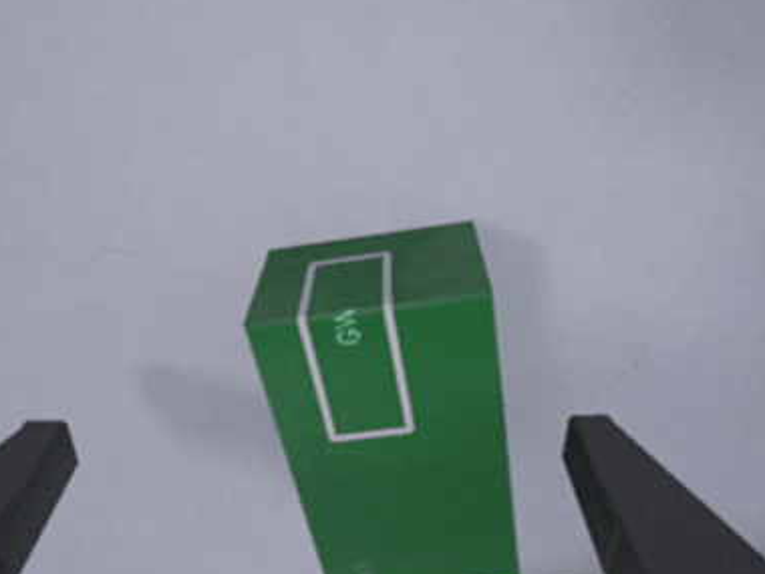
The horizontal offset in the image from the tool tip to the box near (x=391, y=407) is 14 millimetres to the right.
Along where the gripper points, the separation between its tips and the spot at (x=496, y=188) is 22 millimetres.
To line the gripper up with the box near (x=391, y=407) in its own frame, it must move 14 millimetres up.
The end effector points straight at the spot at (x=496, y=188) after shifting 36 millimetres to the right and 45 millimetres up.
